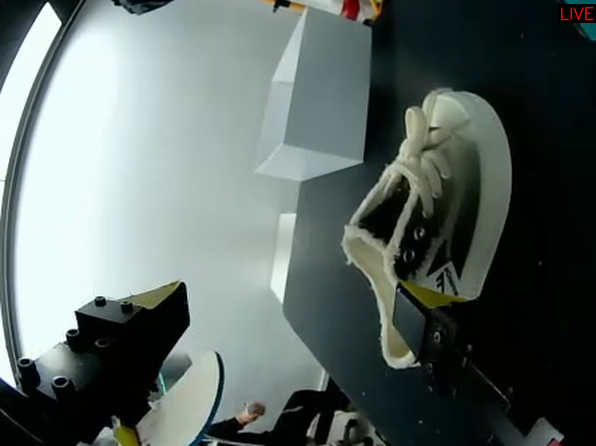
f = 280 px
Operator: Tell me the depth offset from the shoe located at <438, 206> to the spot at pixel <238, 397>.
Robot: 151 cm.
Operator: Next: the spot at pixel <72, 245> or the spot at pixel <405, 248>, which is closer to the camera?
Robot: The spot at pixel <405, 248>.
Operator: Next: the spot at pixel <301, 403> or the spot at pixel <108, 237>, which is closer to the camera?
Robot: The spot at pixel <301, 403>.
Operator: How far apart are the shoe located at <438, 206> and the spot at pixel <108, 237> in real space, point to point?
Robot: 176 cm.
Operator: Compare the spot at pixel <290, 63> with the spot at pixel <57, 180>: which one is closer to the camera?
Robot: The spot at pixel <290, 63>.
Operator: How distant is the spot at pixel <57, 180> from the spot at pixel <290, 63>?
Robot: 168 cm.
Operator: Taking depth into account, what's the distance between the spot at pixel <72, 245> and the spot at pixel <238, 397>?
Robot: 150 cm.
